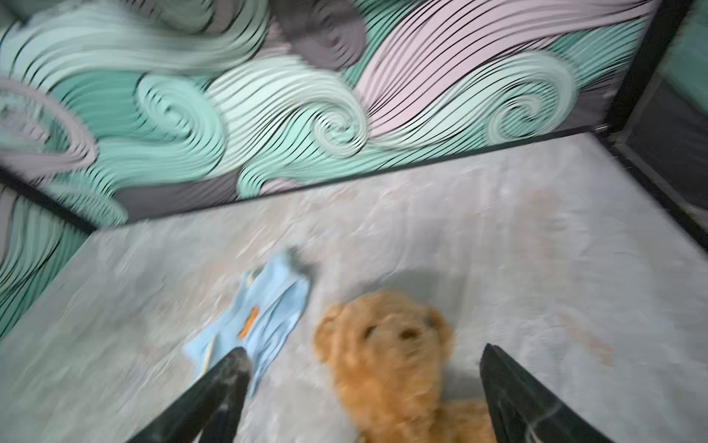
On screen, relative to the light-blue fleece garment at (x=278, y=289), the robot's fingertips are lower.
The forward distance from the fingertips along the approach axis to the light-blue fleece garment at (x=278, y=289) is 0.212m.
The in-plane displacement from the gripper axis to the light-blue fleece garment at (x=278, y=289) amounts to 0.118m to the left and 0.157m down.
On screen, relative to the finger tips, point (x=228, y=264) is higher.
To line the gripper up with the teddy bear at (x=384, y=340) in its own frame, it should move 0.019m to the right and 0.093m down.
